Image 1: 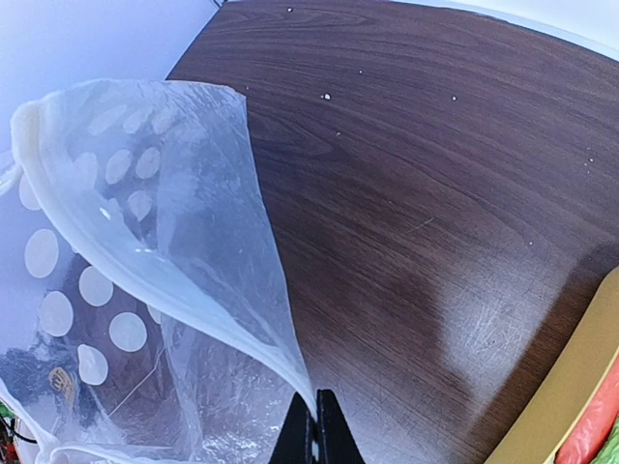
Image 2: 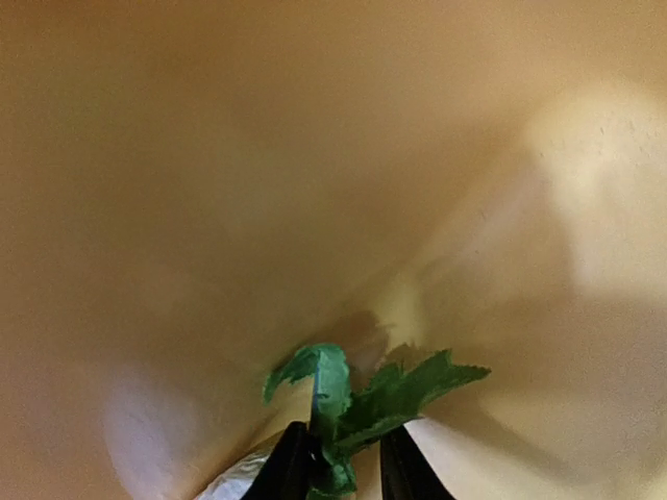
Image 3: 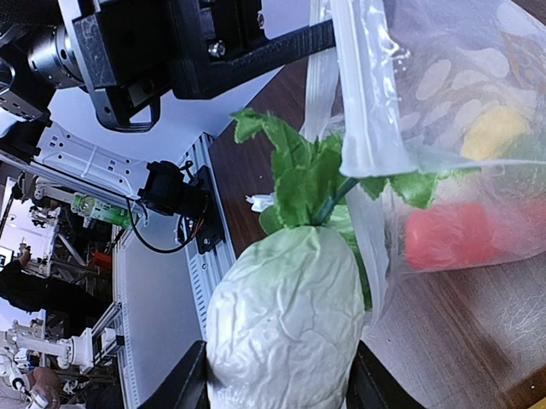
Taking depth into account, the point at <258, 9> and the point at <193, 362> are 13.7 centimeters apart.
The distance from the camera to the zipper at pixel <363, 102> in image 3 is 7.5 centimeters.
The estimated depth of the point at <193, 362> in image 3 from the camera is 7.7 centimeters.
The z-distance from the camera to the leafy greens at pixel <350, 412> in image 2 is 8.9 centimeters.
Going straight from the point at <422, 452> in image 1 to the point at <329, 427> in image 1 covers 20.9 centimeters.
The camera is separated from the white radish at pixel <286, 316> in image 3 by 7.2 centimeters.
